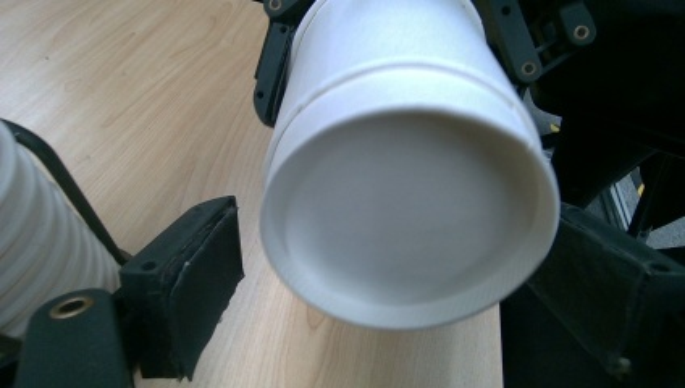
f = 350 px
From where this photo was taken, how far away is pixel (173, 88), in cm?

34.6 cm

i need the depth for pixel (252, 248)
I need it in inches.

10.3 in

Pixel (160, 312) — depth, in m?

0.064 m

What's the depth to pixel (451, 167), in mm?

69 mm

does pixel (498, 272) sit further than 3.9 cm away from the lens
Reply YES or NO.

YES

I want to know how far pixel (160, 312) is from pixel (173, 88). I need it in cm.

33.8 cm

